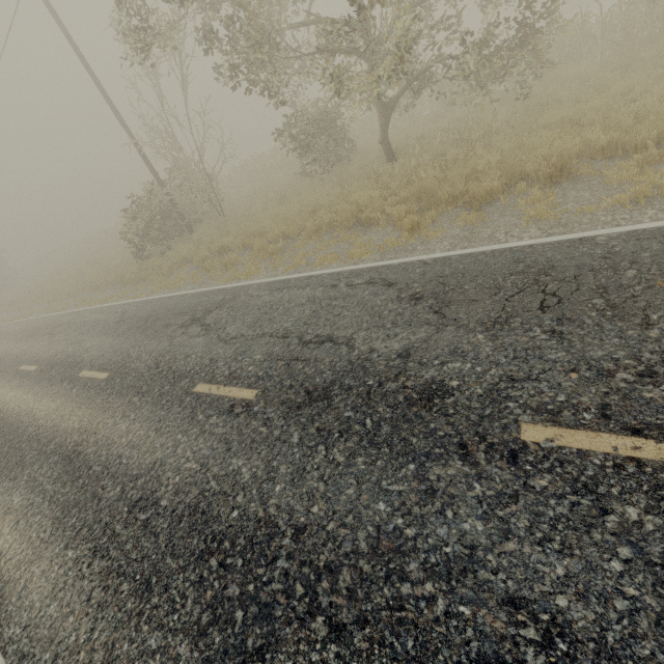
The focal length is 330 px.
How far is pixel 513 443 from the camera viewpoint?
2959 millimetres

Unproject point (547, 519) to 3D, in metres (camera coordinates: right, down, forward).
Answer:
(1.59, 1.39, 2.46)

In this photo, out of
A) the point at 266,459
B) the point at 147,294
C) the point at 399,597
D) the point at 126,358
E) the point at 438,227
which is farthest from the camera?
the point at 147,294

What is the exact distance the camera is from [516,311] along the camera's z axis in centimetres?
419

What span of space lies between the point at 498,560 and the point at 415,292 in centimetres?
383

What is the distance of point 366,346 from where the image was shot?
4828 millimetres

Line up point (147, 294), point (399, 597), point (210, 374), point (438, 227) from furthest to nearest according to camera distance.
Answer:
point (147, 294) → point (438, 227) → point (210, 374) → point (399, 597)

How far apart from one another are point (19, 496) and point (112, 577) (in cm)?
344

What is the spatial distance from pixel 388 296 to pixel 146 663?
16.9 feet

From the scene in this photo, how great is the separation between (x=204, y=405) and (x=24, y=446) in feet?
15.5

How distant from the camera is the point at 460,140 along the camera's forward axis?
444 inches

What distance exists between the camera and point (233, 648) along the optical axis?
8.79 ft

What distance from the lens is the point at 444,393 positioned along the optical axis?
3650 mm

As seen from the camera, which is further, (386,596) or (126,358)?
(126,358)

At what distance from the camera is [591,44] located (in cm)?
1327

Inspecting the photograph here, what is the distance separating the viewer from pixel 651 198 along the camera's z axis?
521 centimetres

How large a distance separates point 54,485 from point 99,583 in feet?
8.58

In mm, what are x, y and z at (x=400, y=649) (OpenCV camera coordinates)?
(470, 2168, 2264)

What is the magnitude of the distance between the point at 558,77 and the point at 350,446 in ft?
50.0

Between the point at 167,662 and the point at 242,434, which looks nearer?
the point at 167,662

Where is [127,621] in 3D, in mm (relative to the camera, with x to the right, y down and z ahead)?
(-1984, 2808, 3215)

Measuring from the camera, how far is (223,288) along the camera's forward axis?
31.2 feet
